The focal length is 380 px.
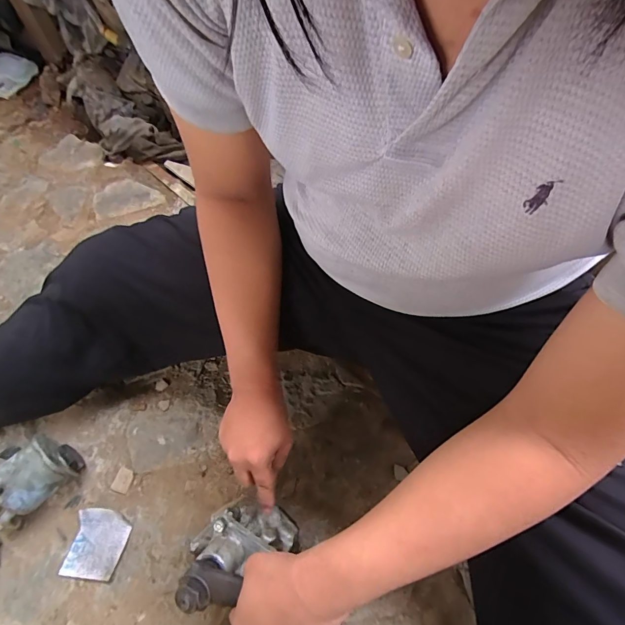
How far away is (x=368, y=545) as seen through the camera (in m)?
0.30

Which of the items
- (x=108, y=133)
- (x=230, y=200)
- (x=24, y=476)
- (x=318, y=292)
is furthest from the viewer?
(x=108, y=133)

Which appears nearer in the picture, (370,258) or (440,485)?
(440,485)

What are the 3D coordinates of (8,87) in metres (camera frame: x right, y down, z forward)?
(-0.857, -0.628, 1.135)

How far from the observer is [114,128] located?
37.29 inches

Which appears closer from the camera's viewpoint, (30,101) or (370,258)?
(370,258)

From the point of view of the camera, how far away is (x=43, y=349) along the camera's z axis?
596mm

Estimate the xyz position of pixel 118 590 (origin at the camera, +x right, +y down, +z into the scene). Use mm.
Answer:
(-286, 411, 544)

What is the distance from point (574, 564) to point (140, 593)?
56.9 cm

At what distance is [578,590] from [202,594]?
14.40 inches

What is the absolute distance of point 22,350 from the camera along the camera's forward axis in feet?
1.94

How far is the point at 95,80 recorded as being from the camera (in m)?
1.02

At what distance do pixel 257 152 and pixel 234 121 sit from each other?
0.297ft

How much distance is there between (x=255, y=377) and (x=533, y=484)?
0.30m

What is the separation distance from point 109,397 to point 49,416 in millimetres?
99

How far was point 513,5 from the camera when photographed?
0.16m

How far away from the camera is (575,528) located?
0.32 meters

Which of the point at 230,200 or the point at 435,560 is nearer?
the point at 435,560

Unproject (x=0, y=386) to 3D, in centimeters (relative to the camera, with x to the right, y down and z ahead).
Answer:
(-47.0, 11.4, 58.0)

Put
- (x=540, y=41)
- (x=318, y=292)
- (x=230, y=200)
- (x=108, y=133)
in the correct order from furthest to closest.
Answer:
(x=108, y=133) > (x=318, y=292) > (x=230, y=200) > (x=540, y=41)

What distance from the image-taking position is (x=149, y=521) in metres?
0.59

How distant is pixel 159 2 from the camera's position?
0.25 metres

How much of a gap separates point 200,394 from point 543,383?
1.925ft
